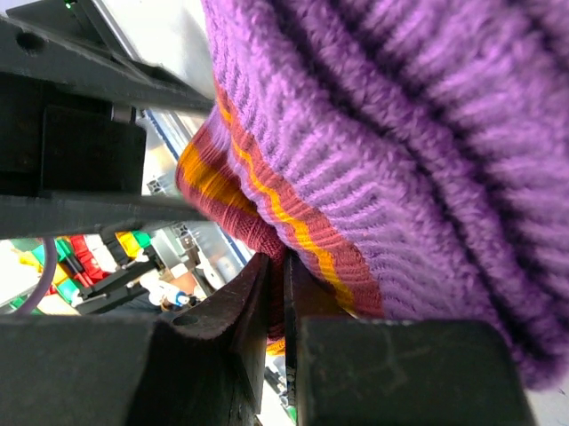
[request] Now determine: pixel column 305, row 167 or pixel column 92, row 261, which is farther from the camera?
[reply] pixel column 92, row 261
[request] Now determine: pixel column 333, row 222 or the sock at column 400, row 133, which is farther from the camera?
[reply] pixel column 333, row 222
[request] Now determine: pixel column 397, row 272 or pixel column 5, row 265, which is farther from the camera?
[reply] pixel column 5, row 265
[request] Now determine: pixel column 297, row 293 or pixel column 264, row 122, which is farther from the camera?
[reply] pixel column 297, row 293
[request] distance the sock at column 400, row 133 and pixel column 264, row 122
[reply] roughly 28 mm
